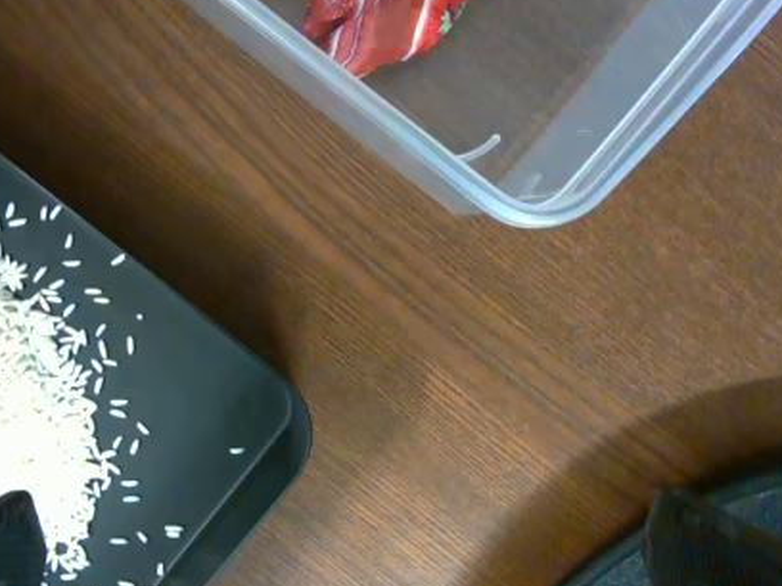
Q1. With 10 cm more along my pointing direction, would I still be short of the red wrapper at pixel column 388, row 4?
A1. yes

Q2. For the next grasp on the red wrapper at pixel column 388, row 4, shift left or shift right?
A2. right

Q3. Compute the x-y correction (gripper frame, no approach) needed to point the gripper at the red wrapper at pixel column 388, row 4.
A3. 1.4 cm to the right, 7.0 cm up

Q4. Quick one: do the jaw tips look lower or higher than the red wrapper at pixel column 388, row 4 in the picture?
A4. lower

